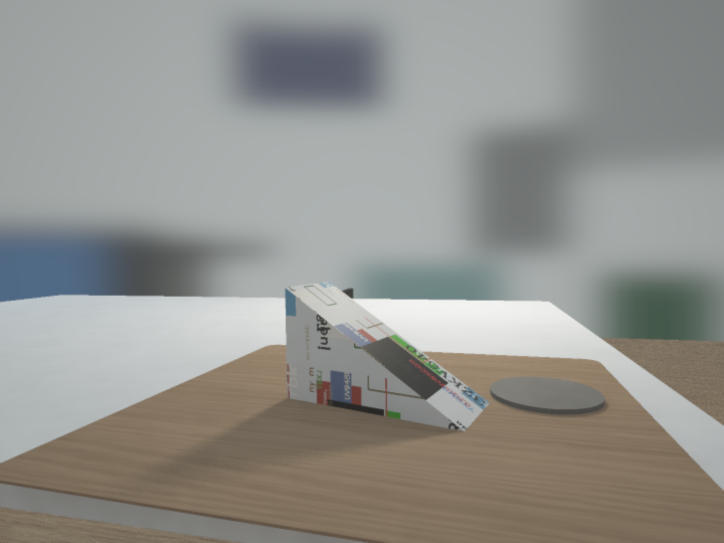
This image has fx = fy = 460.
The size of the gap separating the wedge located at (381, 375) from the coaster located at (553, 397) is 0.009 m.
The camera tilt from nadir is 87°.
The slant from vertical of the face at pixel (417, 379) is 59°.
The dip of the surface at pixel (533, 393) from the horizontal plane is 0°.
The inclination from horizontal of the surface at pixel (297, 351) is 90°.
